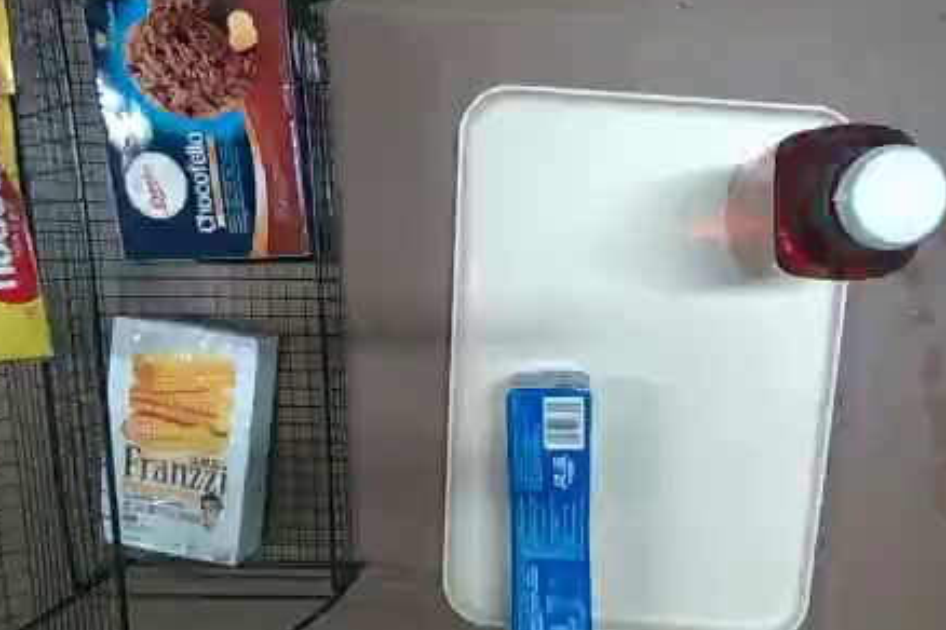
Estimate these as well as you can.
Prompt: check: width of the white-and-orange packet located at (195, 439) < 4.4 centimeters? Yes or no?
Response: No

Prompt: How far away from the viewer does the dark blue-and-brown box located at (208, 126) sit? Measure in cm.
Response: Around 50 centimeters

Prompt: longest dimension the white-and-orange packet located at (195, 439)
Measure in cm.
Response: Around 16 centimeters

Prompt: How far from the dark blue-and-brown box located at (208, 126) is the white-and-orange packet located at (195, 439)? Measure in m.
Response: Around 0.20 meters

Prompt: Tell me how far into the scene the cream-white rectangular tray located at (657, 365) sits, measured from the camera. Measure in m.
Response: Around 0.59 meters

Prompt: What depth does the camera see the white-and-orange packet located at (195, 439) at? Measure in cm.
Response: Around 55 centimeters

